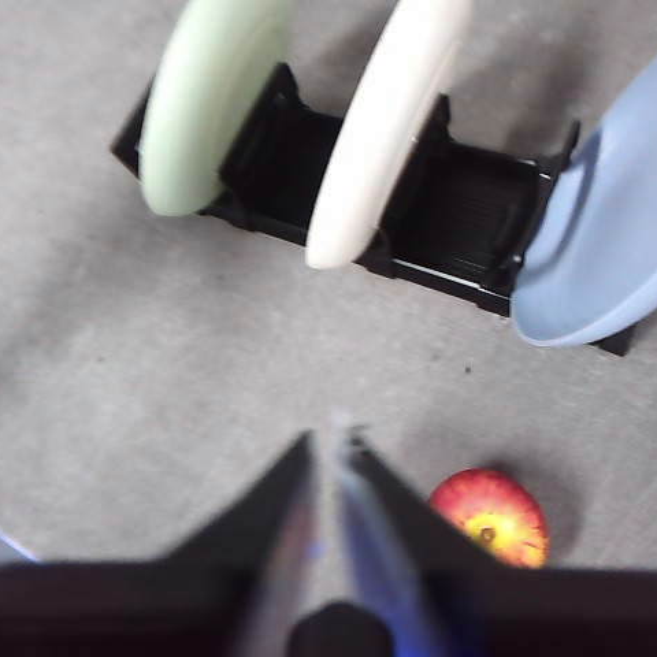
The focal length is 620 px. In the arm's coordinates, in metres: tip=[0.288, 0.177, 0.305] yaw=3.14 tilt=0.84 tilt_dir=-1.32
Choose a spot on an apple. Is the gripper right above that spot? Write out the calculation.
Apple: at (489, 516)
Spot straight below the gripper: (449, 557)
Offset right in the image ~ 0.028 m
Offset up in the image ~ 0.015 m
Image right, in the arm's axes = (cos(yaw), sin(yaw)) = (cos(3.14), sin(3.14)) = (-1.000, 0.002)
Image up, in the arm's axes = (-sin(yaw), cos(yaw)) = (-0.002, -1.000)
Move = offset right * image right + offset up * image up = 0.028 * (-1.000, 0.002) + 0.015 * (-0.002, -1.000) = (-0.028, -0.015) m
Target = tip + move = (0.288, 0.177) + (-0.028, -0.015) = (0.260, 0.162) m
Distance to move = sqrt((-0.028)**2 + (-0.015)**2) = 0.032 m
Lined up (within 0.02 m)? 0.032 >= 0.02, so no
